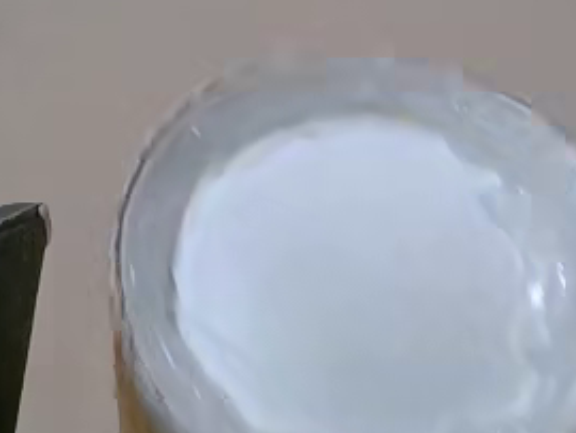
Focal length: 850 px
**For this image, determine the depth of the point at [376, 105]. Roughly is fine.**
~94 millimeters

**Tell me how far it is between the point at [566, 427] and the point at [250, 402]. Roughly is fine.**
~28 millimeters

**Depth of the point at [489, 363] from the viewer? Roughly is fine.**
~79 millimeters

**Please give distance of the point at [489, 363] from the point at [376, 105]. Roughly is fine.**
~31 millimeters

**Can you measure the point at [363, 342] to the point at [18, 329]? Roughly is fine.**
~36 millimeters

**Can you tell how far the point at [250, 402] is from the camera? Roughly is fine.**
~76 millimeters

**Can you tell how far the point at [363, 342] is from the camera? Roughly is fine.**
~80 millimeters

